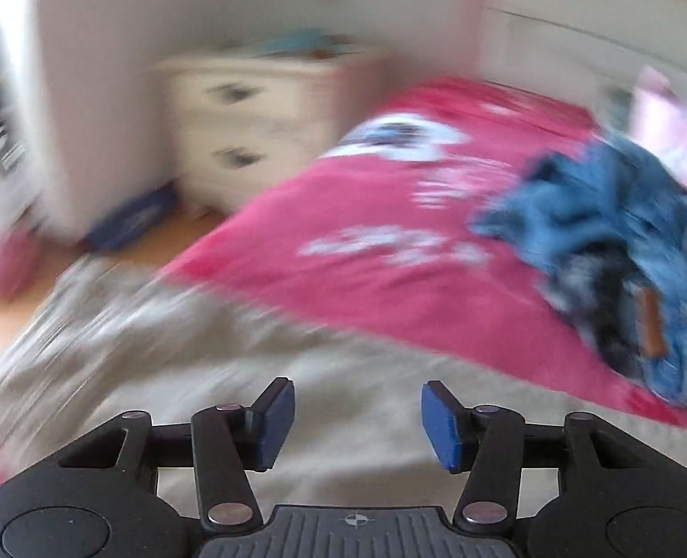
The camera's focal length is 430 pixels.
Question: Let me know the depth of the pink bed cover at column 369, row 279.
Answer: around 40.5cm

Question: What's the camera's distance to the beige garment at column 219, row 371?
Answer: around 29.2cm

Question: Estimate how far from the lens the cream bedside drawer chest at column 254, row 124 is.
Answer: around 102.5cm

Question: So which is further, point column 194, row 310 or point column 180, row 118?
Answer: point column 180, row 118

